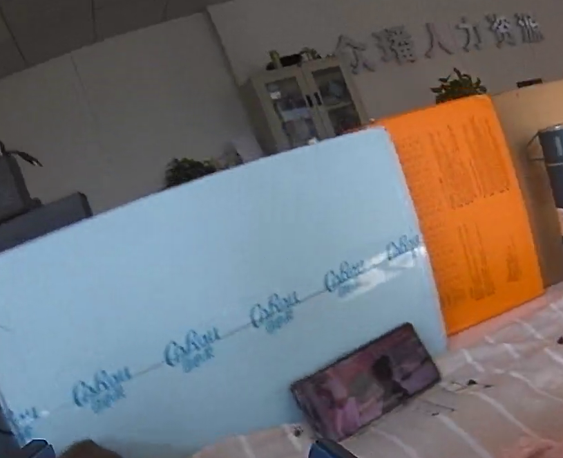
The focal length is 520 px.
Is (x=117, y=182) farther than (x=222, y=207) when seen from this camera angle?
Yes

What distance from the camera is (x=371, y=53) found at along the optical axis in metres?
4.551

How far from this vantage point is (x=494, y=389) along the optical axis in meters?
0.435

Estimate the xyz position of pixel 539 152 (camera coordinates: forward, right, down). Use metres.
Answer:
(0.660, 0.366, -0.120)

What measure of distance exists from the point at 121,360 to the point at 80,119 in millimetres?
3873

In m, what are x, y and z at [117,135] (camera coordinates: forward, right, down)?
(3.933, -1.269, -0.776)

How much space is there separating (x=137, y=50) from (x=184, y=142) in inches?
35.27

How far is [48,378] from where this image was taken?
378 millimetres

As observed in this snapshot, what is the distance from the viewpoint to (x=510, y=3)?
16.770ft

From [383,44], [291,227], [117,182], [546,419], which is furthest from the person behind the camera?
[383,44]

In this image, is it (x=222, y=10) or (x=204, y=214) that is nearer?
(x=204, y=214)

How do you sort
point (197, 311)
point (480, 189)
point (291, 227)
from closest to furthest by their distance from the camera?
point (197, 311) → point (291, 227) → point (480, 189)

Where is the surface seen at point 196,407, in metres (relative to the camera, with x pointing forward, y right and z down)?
(0.434, -0.074, 0.157)

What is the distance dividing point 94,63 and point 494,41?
4.005 m

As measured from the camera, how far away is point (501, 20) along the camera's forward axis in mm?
5049

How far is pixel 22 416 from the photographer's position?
36.3 cm

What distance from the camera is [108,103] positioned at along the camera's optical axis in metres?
3.932

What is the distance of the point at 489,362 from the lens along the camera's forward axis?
1.697 feet

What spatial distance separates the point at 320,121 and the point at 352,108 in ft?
1.037

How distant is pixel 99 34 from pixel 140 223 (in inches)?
157.43

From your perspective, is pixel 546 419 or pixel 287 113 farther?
pixel 287 113

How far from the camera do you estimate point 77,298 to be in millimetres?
397

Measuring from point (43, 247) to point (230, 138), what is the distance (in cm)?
387.2
